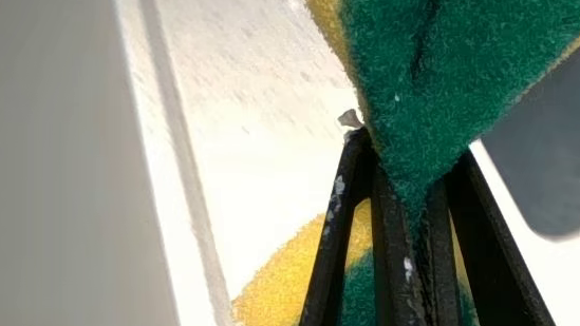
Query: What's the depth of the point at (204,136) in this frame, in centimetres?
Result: 41.4 cm, roughly.
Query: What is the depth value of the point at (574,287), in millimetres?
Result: 320 mm, roughly.
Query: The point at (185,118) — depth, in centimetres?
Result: It's roughly 42.3 cm from the lens.
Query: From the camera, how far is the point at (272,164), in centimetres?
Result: I'd say 39.5 cm.
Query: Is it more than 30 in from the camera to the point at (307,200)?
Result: no
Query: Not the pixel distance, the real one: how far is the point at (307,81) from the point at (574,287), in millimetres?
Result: Close to 199 mm.
